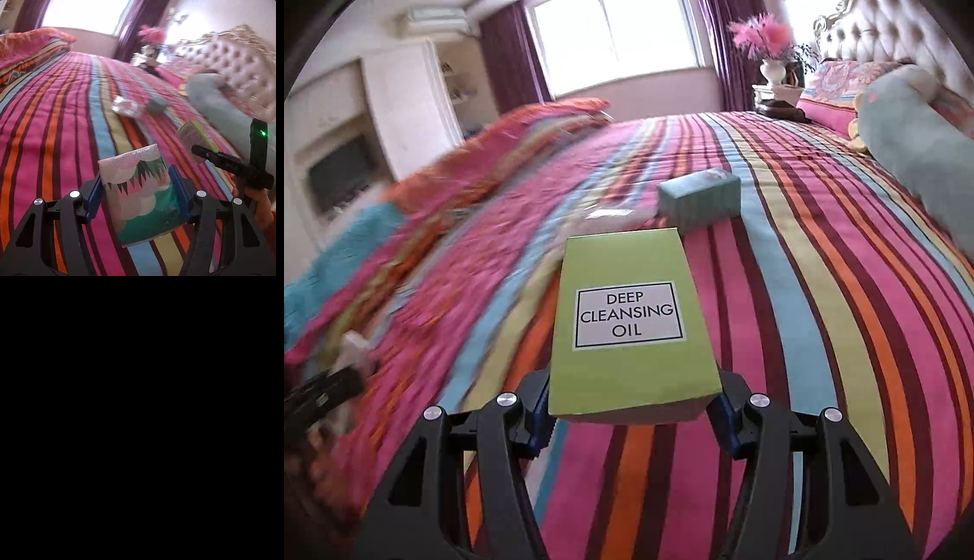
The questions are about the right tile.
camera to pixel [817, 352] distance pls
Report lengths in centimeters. 14.5 centimeters
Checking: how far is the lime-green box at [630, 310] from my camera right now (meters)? 0.100 meters
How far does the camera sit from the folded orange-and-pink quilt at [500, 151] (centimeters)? 63.1 centimeters
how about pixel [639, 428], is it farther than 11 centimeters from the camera yes
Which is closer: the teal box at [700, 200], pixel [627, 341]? pixel [627, 341]
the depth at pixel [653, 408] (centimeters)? 8.2 centimeters
